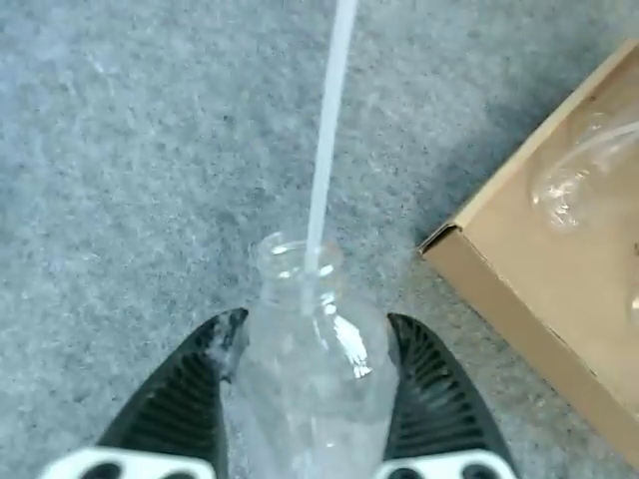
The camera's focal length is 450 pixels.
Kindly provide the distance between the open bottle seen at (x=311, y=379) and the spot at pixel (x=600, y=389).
about 131 millimetres

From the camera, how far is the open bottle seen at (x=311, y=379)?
about 110 millimetres

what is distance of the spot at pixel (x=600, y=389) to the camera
about 176 millimetres

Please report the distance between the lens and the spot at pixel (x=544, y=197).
about 234 millimetres

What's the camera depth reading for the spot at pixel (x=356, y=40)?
about 246 millimetres

